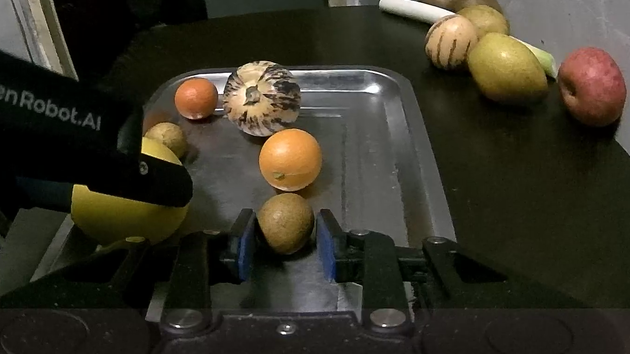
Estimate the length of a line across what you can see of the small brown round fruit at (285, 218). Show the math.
Real size ≈ 2.8 cm
Endpoints: (276, 194), (299, 250)
Size in the image = sqrt((299 - 276)^2 + (250 - 194)^2) = 61 px
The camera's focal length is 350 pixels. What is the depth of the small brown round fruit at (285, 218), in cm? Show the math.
Depth = focal length * real size / size in the image = 350 * 2.8 / 61 = 16.1 cm
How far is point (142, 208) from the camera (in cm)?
14.3
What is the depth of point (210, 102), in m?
0.254
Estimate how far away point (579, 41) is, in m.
0.236
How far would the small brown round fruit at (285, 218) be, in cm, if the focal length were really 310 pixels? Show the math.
Depth = focal length * real size / size in the image = 310 * 2.8 / 61 = 14.2 cm
